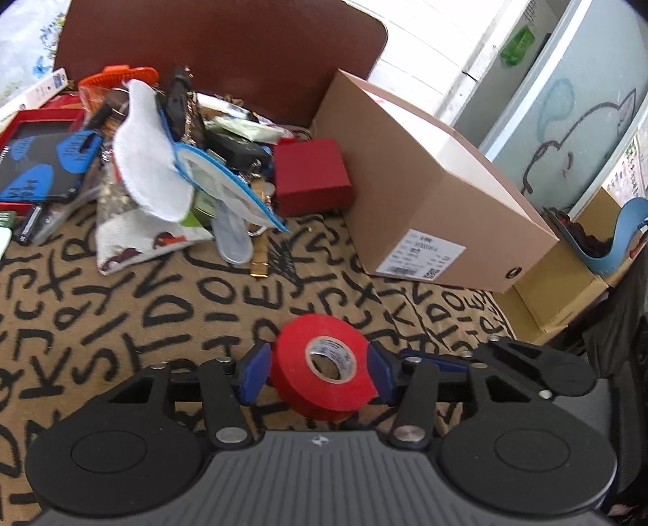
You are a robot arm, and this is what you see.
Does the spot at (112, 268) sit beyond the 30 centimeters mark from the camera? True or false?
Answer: false
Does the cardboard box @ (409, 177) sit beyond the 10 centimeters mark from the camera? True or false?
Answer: true
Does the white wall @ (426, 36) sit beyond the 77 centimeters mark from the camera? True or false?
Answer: false
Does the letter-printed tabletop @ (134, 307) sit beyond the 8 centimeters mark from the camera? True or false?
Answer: true
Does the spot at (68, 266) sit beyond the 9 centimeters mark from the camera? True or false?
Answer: true
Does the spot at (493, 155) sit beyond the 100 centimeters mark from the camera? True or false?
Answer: false
